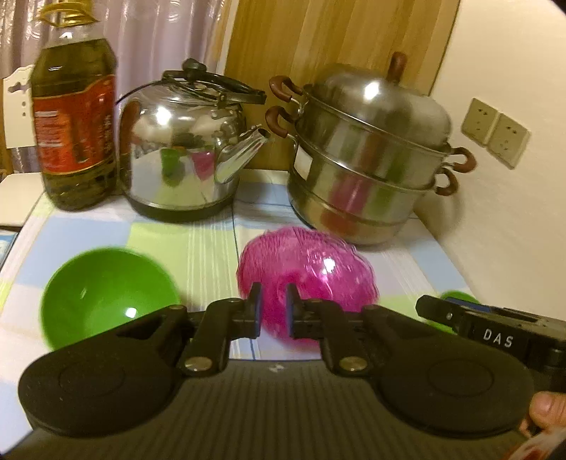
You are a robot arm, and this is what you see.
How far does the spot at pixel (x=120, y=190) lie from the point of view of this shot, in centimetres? 44.3 centimetres
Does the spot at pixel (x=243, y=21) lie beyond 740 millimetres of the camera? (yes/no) no
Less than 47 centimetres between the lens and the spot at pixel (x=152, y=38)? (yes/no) no
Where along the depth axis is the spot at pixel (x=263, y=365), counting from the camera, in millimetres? 60 millimetres
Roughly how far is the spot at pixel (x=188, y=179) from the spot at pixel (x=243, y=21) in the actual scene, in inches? 12.7 inches
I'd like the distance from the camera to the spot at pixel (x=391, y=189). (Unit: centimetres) 37.5 centimetres
